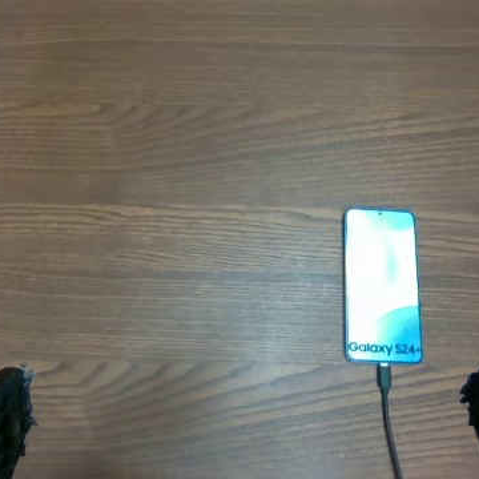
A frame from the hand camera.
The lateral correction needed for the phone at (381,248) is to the right.
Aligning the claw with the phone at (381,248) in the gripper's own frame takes 149 mm right and 135 mm down.
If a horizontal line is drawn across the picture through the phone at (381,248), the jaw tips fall below it.
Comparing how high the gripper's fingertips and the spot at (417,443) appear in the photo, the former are higher.
